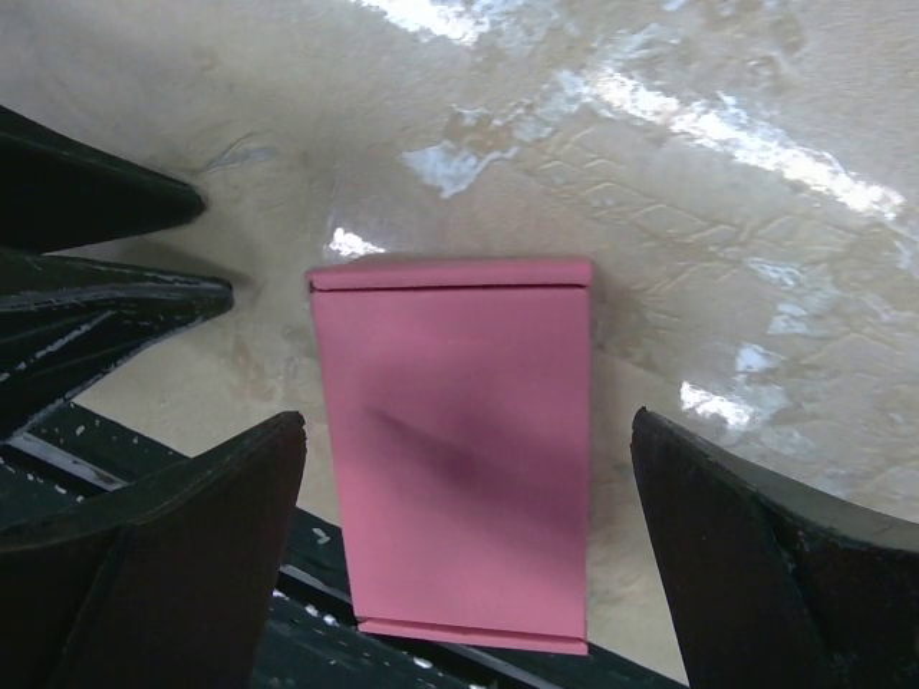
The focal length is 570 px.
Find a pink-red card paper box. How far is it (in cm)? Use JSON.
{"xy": [454, 359], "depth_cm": 16.5}
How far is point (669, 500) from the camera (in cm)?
12.0
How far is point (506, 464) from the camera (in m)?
0.172
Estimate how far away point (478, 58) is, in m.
0.164
